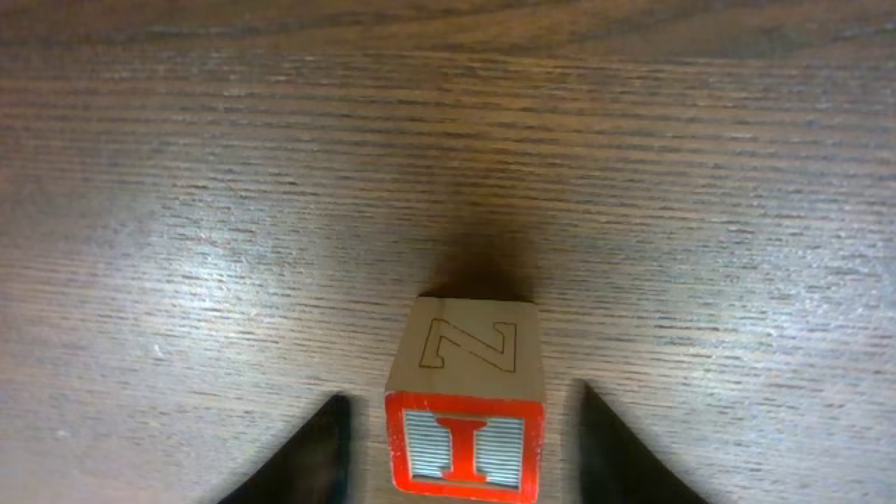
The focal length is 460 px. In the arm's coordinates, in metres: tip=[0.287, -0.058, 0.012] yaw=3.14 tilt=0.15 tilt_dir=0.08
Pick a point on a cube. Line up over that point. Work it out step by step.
Cube: at (465, 385)
Where the gripper would land: (444, 413)
Gap right in the picture ≈ 0.005 m
Gap up in the picture ≈ 0.013 m
Picture right, in the arm's axes = (cos(yaw), sin(yaw)) = (cos(3.14), sin(3.14)) = (-1.000, 0.002)
Picture up, in the arm's axes = (-sin(yaw), cos(yaw)) = (-0.002, -1.000)
Move = gap right × picture right + gap up × picture up = 0.005 × (-1.000, 0.002) + 0.013 × (-0.002, -1.000) = (-0.005, -0.013) m
New position = tip + move = (0.287, -0.058) + (-0.005, -0.013) = (0.282, -0.071) m
Length of the move = √((-0.005)² + (-0.013)²) = 0.014 m
Lined up to begin with (within 0.02 m)? 0.014 < 0.02, so yes
